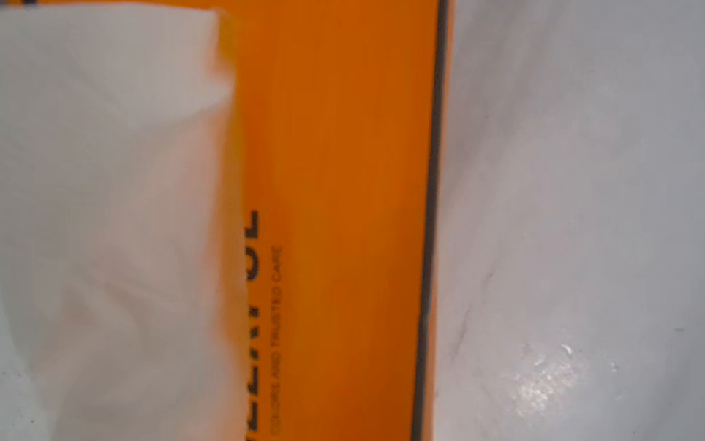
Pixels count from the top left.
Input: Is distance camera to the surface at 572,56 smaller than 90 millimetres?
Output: No.
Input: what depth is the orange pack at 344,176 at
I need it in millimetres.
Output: Its depth is about 94 millimetres.
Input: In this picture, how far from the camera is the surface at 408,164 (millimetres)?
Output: Close to 97 millimetres.
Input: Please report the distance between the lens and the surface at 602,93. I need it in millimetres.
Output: Approximately 170 millimetres.
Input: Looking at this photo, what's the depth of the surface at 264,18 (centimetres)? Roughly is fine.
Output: Around 9 centimetres.
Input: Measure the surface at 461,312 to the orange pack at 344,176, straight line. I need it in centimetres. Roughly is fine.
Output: I get 10 centimetres.
